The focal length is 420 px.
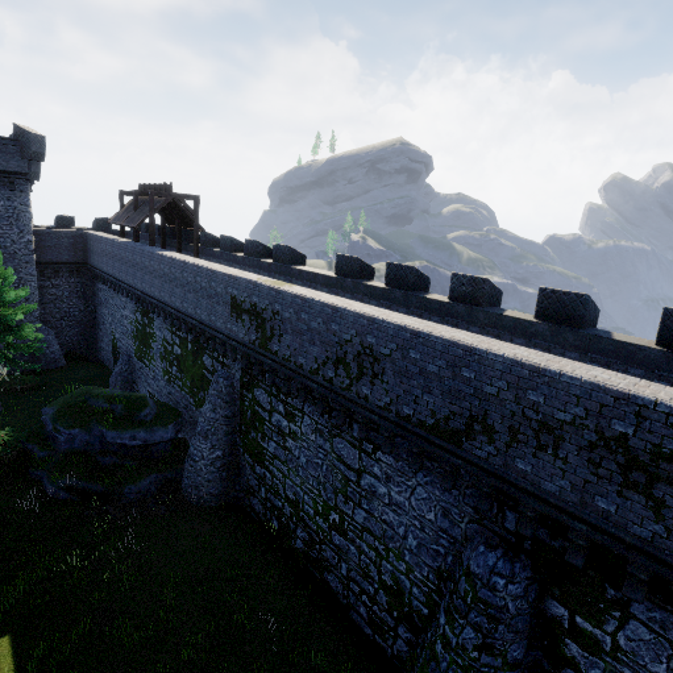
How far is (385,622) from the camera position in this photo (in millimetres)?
13266

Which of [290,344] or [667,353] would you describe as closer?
[667,353]

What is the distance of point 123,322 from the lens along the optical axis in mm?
30732

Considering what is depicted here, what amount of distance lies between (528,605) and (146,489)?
52.5 ft

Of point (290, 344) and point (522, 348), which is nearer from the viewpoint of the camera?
point (522, 348)

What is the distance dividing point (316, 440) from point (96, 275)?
94.0 ft

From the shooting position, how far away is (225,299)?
17489 millimetres

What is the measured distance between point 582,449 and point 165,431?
1833cm

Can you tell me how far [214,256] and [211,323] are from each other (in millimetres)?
9283

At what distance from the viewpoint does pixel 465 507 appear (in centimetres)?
1047

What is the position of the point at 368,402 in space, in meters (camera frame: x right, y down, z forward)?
(0.89, 1.81, 11.86)

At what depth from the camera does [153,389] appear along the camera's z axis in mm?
27256

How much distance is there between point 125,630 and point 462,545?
10.7 meters

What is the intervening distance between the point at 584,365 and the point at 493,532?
4.51 metres

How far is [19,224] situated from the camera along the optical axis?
98.0 feet

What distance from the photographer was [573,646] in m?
8.93

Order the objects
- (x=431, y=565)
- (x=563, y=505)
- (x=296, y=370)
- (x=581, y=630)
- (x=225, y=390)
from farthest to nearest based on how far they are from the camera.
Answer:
(x=225, y=390), (x=296, y=370), (x=431, y=565), (x=581, y=630), (x=563, y=505)

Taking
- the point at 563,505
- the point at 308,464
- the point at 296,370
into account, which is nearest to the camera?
the point at 563,505

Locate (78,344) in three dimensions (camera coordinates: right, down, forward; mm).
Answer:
(-22225, 584, 37073)

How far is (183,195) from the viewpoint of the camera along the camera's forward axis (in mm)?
26340

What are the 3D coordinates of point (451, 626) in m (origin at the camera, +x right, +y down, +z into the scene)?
(2.60, 6.52, 9.89)

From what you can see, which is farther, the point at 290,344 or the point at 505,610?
the point at 290,344

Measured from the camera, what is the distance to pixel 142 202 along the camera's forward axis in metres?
27.9
